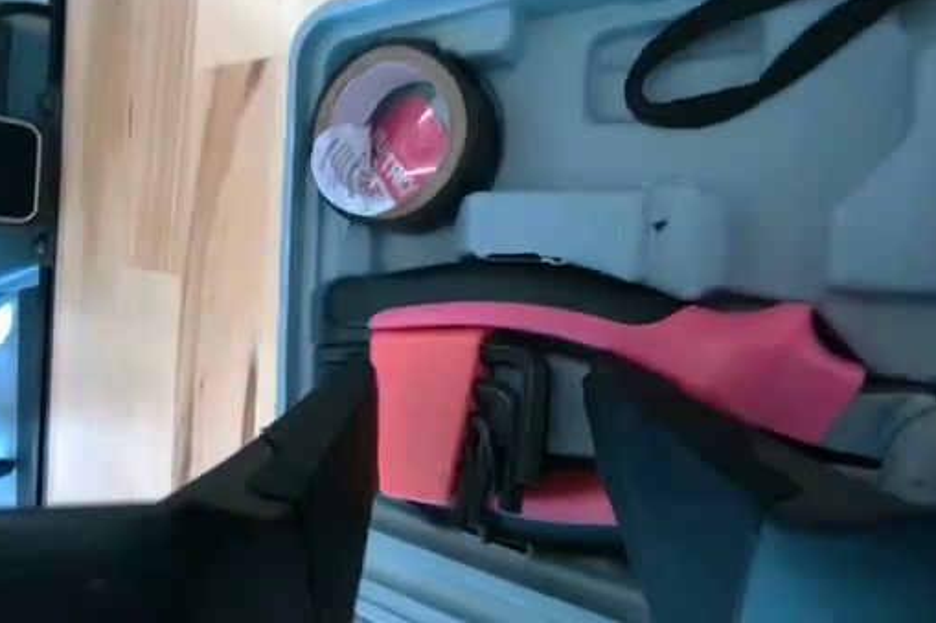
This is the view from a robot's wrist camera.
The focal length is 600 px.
the tape roll at (401,162) side-to-side offset	0.018m to the left
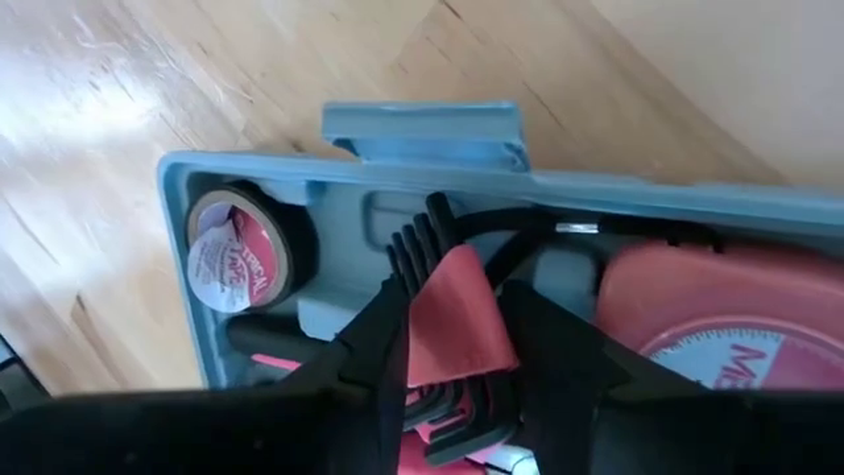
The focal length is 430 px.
the tape roll at (253,255) side-to-side offset	0.062m to the left
